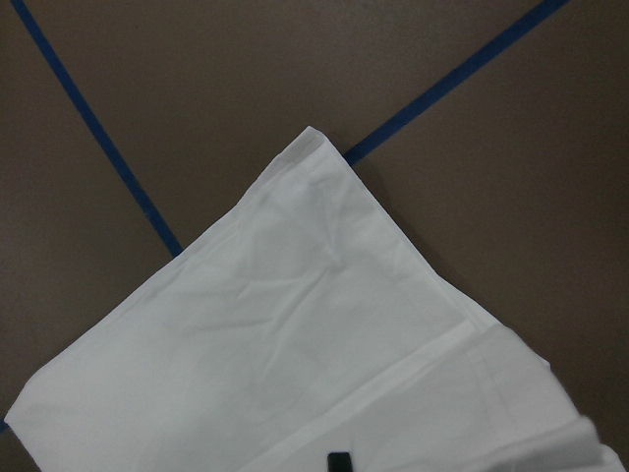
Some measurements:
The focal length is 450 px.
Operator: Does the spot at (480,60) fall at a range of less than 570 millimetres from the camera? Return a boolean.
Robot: true
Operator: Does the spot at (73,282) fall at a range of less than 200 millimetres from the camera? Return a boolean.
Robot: false
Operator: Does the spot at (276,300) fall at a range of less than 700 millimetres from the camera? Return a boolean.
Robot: true
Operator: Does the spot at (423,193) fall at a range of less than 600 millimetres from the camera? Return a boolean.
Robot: true
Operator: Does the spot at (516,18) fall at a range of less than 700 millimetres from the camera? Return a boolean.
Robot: true
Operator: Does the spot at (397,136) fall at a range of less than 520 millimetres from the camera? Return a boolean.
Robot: true
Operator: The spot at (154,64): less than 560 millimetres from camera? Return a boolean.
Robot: true
